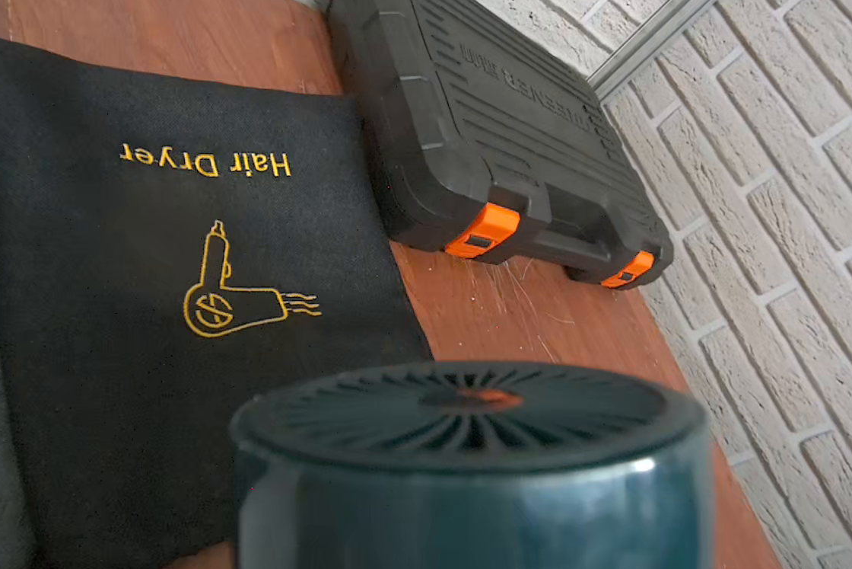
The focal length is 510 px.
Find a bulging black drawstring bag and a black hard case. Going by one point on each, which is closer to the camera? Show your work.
Bulging black drawstring bag: at (193, 270), depth ≈ 25.6 cm
Black hard case: at (487, 123), depth ≈ 39.1 cm
Comparison: 25.6 < 39.1
Answer: bulging black drawstring bag
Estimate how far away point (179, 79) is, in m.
0.309
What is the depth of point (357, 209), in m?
0.353
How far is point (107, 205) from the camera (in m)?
0.243
